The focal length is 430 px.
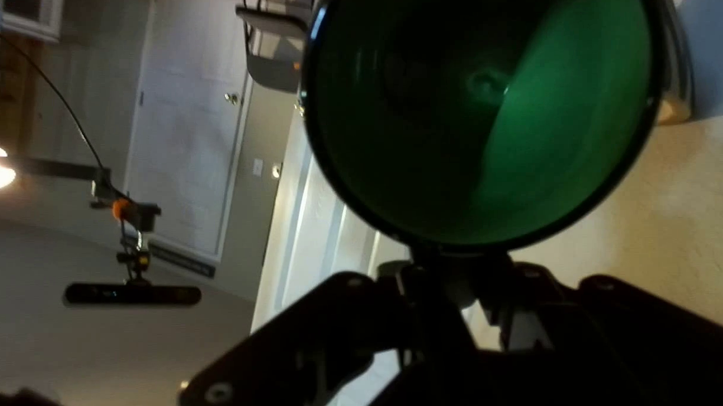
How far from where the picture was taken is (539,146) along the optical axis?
0.493 ft

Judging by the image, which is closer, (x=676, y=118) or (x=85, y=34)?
(x=676, y=118)

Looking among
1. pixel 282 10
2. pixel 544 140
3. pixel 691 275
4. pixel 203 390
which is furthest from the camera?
pixel 282 10

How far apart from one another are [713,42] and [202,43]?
3754mm

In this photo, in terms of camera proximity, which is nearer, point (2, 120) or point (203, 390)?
point (203, 390)

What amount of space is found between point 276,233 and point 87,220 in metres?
3.11

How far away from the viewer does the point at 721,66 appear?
36.4cm

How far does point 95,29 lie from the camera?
3.73 metres

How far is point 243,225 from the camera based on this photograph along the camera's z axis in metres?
3.60

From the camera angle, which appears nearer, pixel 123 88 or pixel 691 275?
pixel 691 275

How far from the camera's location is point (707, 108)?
0.38 meters

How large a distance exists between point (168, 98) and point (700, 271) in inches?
154.60

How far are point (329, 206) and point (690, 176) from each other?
3.360 ft

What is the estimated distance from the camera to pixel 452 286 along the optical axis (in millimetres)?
144

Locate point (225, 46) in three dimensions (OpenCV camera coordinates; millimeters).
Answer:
(-1095, -1264, 3518)

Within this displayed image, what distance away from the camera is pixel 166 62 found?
3645 millimetres

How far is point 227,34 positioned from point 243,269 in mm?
1913

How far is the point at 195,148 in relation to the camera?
11.980 feet

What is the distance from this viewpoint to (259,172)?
353.3 cm

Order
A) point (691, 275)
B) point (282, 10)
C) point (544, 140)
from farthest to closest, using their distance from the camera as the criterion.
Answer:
point (282, 10) > point (691, 275) > point (544, 140)

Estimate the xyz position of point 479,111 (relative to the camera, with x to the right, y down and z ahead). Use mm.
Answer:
(44, -34, 160)

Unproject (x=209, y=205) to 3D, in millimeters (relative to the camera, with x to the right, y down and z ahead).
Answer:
(-1277, 17, 3661)

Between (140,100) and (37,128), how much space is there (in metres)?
0.91
